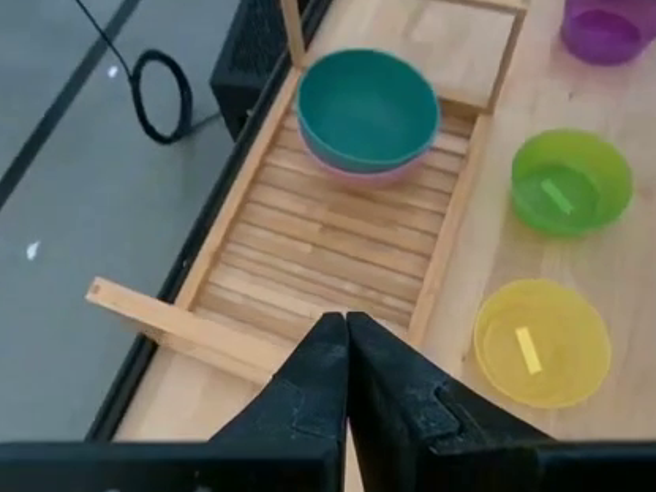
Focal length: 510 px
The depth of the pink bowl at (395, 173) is 0.52 m.
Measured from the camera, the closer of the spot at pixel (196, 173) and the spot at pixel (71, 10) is the spot at pixel (196, 173).
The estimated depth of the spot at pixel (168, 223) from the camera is 1.57 m.
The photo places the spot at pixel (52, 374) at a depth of 1.41 m.
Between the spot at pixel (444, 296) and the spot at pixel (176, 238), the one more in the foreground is the spot at pixel (444, 296).
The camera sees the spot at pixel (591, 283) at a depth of 0.54 m.
